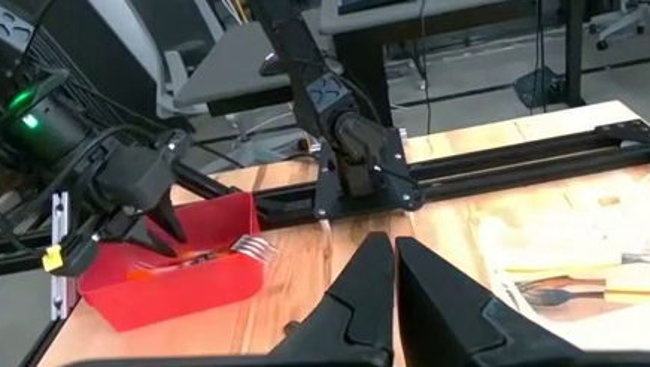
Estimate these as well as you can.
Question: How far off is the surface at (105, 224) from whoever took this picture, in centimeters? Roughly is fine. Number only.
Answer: 47

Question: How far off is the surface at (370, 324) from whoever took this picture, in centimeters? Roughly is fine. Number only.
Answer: 6

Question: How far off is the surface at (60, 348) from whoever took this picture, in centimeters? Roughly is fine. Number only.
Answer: 54

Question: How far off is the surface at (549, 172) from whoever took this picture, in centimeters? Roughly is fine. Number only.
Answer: 58

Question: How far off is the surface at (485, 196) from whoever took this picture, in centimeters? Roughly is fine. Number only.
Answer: 59

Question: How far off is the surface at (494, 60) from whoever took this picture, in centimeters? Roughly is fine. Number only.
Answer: 329

